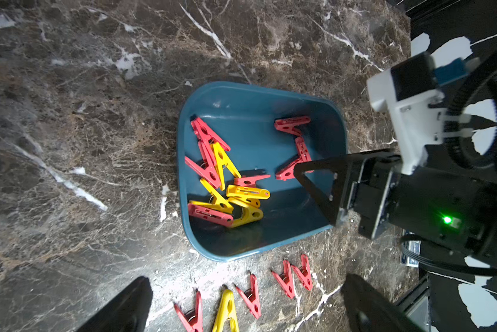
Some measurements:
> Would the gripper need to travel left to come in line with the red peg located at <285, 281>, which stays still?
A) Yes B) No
B
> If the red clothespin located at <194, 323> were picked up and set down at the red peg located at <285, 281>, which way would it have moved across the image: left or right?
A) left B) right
B
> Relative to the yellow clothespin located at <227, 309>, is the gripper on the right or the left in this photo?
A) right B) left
A
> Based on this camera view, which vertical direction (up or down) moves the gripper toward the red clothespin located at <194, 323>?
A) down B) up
A
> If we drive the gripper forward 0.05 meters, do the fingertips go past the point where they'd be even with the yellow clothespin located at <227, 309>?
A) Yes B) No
B
